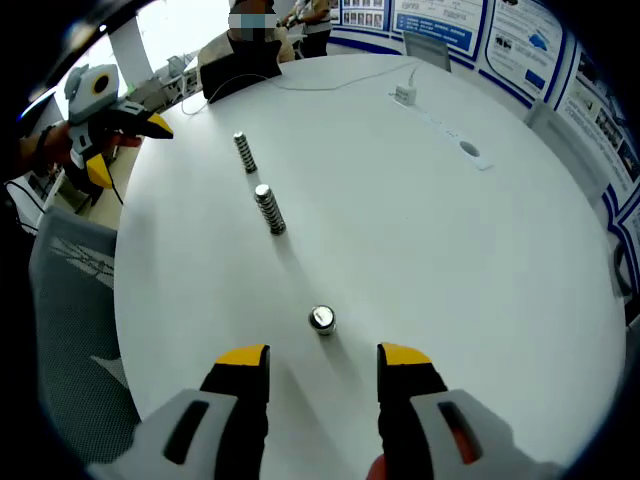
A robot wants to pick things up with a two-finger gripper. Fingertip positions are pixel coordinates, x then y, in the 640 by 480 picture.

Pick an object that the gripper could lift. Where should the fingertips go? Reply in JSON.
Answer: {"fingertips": [[253, 220], [289, 204]]}

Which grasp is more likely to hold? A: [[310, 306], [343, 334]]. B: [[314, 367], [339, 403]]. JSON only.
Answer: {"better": "A", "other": "misses"}

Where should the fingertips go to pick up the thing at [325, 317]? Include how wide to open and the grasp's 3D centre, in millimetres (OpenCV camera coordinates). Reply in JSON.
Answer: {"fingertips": [[298, 332], [349, 314]], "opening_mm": 37, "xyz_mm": [0, 52, 138]}

